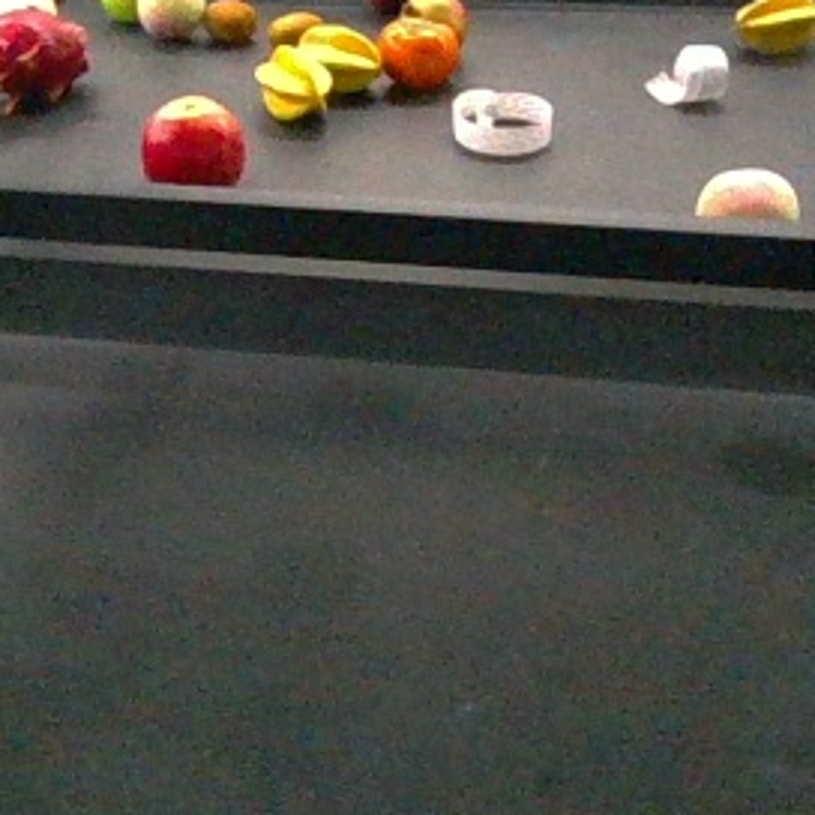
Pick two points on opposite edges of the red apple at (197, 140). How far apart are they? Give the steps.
True span ≈ 9.1 cm
Opposite edges: (142, 140), (244, 140)
Span in pixels = 244 - 142 = 102 px
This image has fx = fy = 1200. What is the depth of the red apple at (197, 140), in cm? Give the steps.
Depth = focal length * true span / span in pixels = 1200 * 9.1 / 102 = 107.1 cm
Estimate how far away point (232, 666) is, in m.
0.626
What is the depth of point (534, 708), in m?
0.599
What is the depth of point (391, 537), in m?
0.704
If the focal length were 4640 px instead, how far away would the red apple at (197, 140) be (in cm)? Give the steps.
Depth = focal length * true span / span in pixels = 4640 * 9.1 / 102 = 414.0 cm
